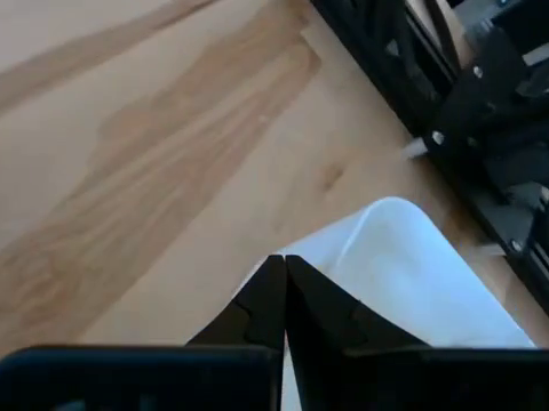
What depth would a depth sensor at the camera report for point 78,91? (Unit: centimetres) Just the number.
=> 16.7
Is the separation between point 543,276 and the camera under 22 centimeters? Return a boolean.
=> False
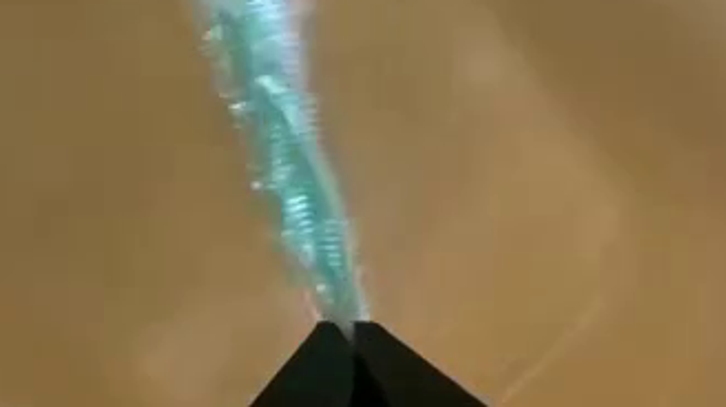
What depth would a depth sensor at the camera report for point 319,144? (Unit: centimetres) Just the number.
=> 16.0
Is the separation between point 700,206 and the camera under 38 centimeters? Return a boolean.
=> True
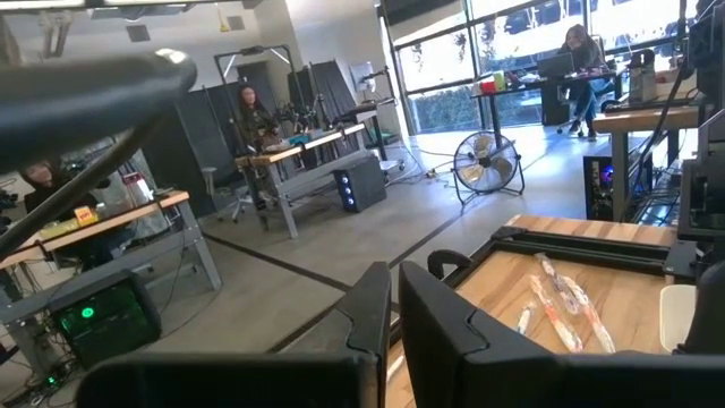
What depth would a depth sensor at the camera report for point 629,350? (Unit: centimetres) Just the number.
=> 48.3
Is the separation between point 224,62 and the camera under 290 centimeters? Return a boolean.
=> False
